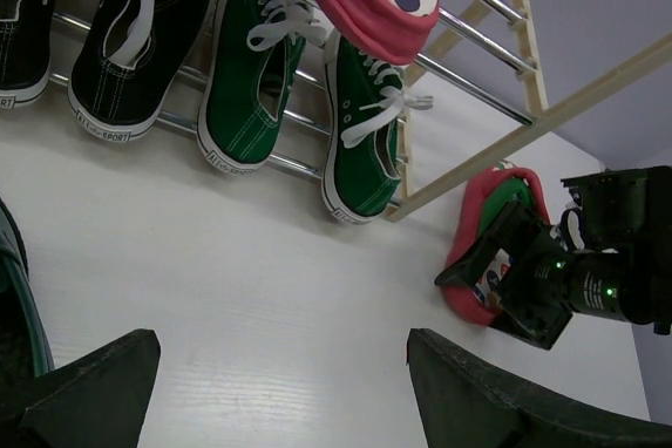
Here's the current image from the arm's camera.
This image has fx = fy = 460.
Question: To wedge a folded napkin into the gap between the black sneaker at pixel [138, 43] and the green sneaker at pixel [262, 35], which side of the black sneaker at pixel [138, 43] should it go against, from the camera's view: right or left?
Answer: right

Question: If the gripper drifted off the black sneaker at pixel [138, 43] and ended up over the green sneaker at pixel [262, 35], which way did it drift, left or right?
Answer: right

